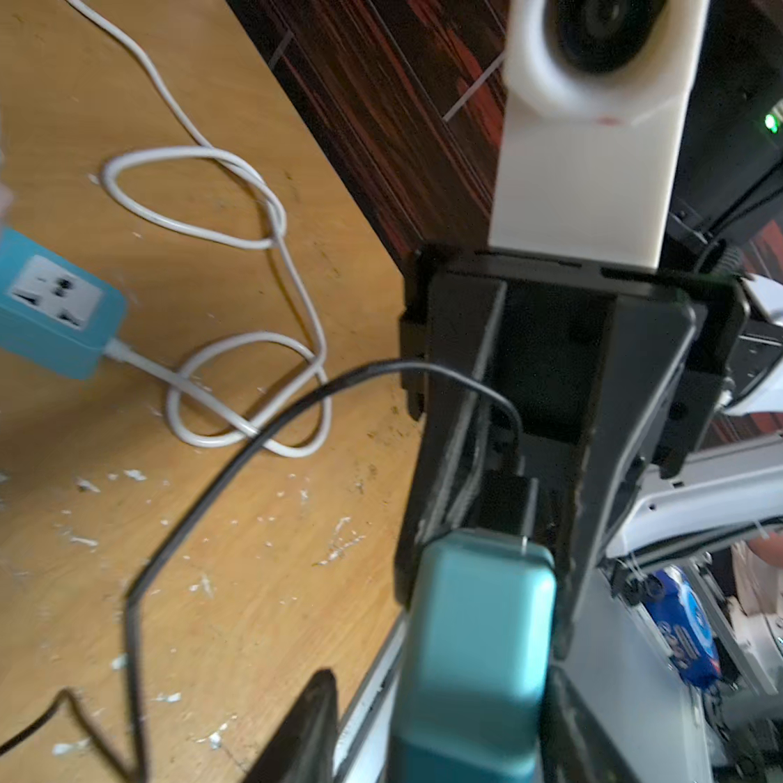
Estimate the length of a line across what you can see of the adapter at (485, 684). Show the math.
Real size ~ 2.5 cm
Edges: (398, 675), (543, 691)
Apparent size = sqrt((543 - 398)**2 + (691 - 675)**2) = 146 px
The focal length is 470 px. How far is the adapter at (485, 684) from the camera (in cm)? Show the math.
Depth = focal length * real size / apparent size = 470 * 2.5 / 146 = 8.0 cm
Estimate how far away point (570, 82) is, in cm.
8.8
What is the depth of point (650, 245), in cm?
12.4
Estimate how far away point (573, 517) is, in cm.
9.7
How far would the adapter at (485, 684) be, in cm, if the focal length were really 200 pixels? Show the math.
Depth = focal length * real size / apparent size = 200 * 2.5 / 146 = 3.4 cm
